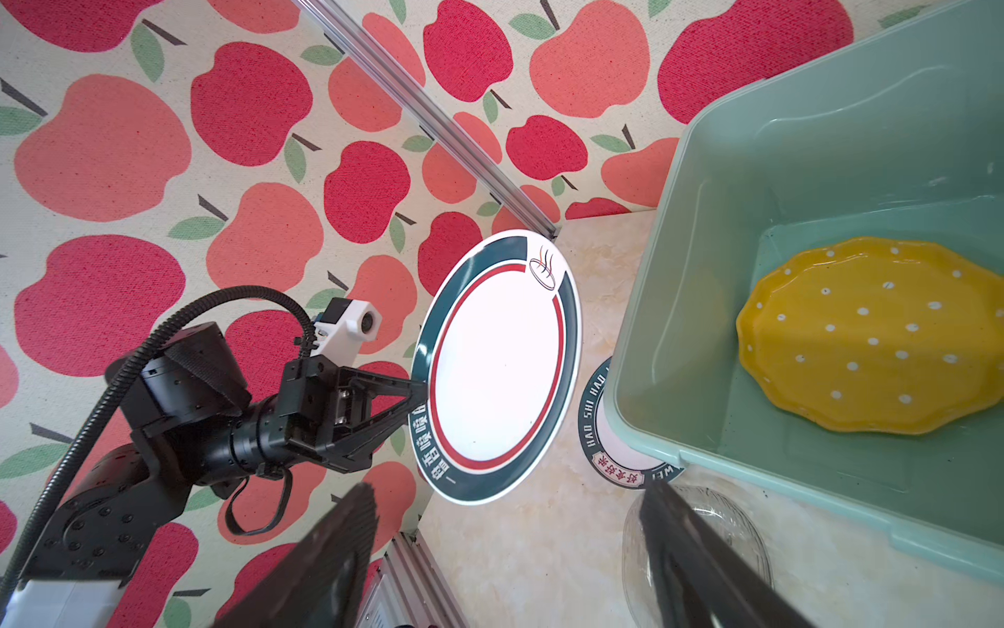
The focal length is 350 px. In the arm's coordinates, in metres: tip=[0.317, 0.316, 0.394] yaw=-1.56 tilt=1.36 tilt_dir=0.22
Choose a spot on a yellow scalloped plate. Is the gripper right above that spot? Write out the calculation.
Yellow scalloped plate: at (869, 328)
Where the gripper would land: (827, 624)
Gap right in the picture ≈ 0.153 m
Gap up in the picture ≈ 0.191 m
Picture right, in the arm's axes = (cos(yaw), sin(yaw)) = (cos(-1.56), sin(-1.56)) = (0.011, -1.000)
Picture up, in the arm's axes = (-sin(yaw), cos(yaw)) = (1.000, 0.011)
Move = gap right · picture right + gap up · picture up = 0.153 · (0.011, -1.000) + 0.191 · (1.000, 0.011) = (0.193, -0.151) m
Target = tip + move = (0.317, 0.316) + (0.193, -0.151) = (0.510, 0.165) m
Length of the move = √(0.193² + (-0.151)²) = 0.245 m
Lined up (within 0.02 m)? 0.245 ≥ 0.02, so no
